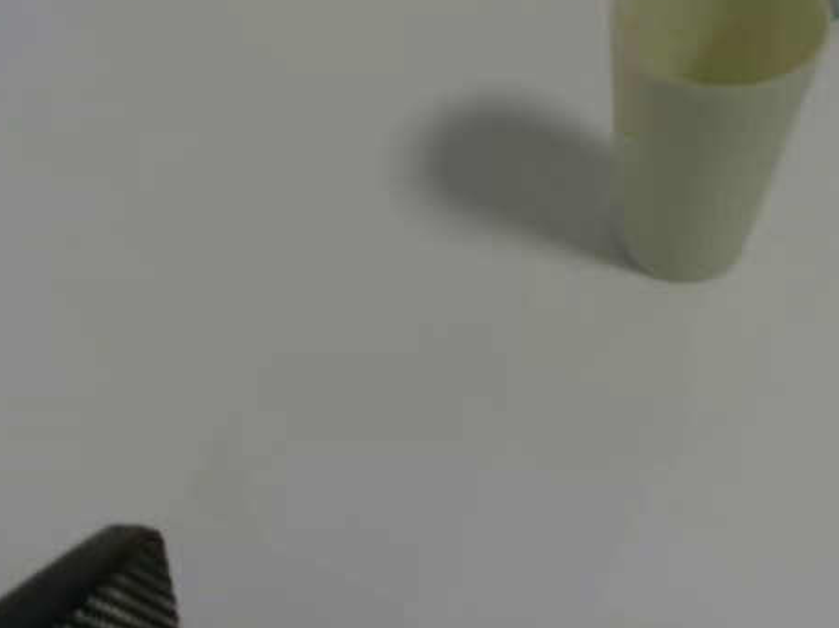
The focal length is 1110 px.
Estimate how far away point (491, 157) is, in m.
0.409
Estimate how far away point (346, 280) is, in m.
0.371
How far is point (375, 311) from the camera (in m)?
0.363
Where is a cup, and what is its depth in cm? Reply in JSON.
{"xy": [718, 24], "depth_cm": 32.9}
